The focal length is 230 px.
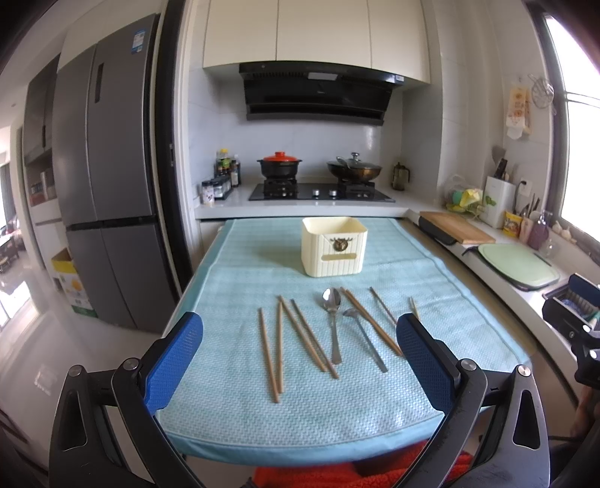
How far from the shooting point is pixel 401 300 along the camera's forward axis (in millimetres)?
520

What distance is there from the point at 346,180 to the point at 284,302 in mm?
908

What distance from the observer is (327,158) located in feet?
4.82

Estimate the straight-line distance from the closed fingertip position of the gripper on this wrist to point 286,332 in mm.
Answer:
334

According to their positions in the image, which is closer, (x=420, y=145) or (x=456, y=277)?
(x=456, y=277)

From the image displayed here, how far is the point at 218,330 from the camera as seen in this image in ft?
1.42

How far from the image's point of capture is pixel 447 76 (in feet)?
2.62

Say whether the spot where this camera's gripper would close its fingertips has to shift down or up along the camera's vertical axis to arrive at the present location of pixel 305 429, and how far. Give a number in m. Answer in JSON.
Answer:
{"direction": "down", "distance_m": 0.218}

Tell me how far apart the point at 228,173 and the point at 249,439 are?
4.508 ft

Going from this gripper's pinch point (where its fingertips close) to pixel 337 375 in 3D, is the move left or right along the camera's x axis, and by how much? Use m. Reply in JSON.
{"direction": "right", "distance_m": 0.065}

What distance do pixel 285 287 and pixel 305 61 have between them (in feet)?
3.52

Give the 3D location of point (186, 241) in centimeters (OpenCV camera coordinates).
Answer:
(-51.3, -3.4, 97.4)

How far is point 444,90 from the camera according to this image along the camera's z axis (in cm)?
83.8

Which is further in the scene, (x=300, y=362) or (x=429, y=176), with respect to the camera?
(x=429, y=176)

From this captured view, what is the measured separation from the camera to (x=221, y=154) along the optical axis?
1307mm

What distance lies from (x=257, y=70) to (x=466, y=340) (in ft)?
4.36

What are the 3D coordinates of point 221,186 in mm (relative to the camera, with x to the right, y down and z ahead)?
(-384, -312, 1085)

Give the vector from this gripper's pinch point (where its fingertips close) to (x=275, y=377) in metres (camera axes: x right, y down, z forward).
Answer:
(-0.037, 0.177, 0.206)

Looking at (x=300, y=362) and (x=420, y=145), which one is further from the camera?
(x=420, y=145)

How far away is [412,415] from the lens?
254mm

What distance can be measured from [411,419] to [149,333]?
5.162ft

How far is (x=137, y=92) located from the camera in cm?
65.8

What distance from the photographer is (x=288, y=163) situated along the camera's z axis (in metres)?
1.15

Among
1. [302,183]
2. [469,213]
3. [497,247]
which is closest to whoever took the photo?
[497,247]

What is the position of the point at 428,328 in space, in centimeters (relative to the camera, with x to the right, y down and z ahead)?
(28.5, 17.4, 42.7)

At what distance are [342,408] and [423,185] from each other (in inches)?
51.45

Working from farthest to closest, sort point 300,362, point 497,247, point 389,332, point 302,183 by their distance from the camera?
point 302,183, point 497,247, point 389,332, point 300,362
